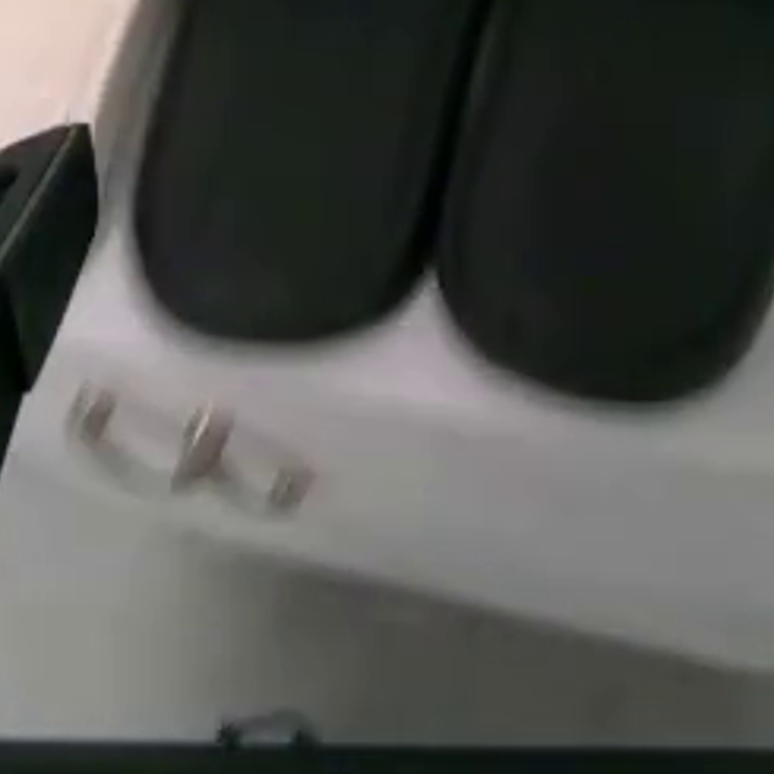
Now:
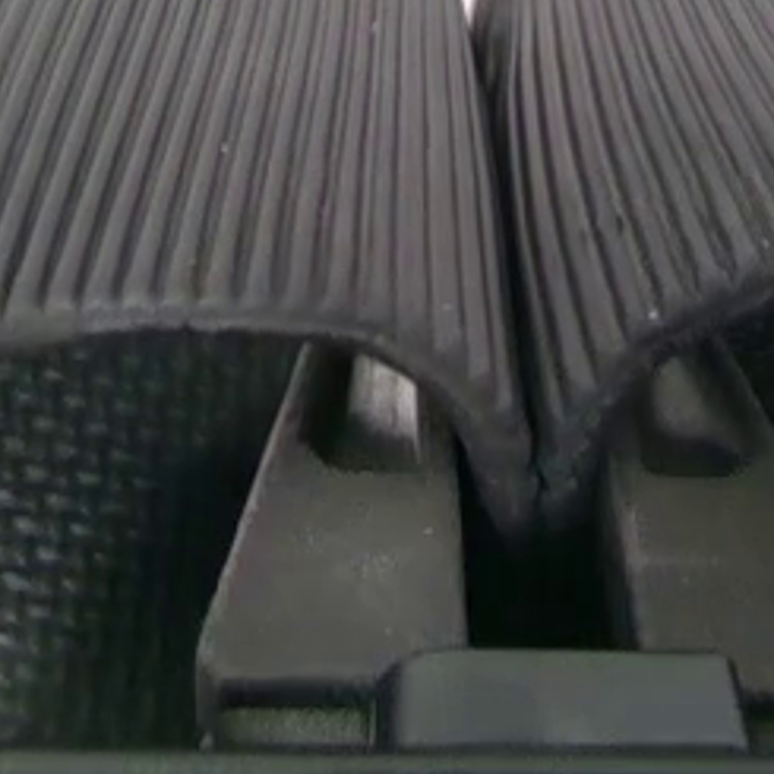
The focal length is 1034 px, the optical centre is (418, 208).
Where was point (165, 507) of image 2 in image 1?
out of view
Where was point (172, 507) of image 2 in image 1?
out of view
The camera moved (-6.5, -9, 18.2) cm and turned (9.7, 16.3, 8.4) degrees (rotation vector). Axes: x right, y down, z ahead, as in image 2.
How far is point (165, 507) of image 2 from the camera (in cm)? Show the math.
In image 1: out of view, so can't triangulate
Depth ≈ 9.6 cm
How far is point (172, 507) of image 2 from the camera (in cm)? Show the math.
In image 1: out of view, so can't triangulate
Depth ≈ 9.6 cm
